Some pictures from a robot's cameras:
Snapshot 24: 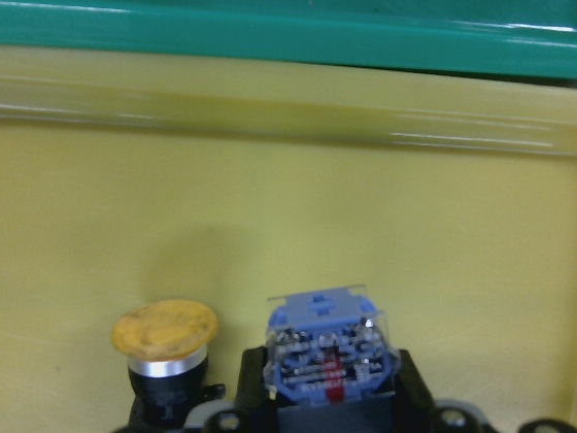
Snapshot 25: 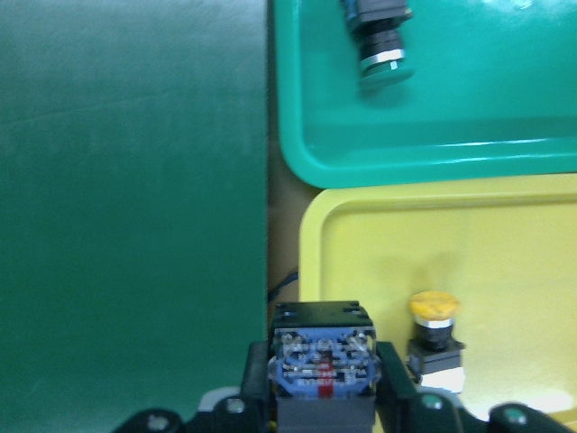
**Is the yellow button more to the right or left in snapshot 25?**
Right

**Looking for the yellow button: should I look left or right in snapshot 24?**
Left

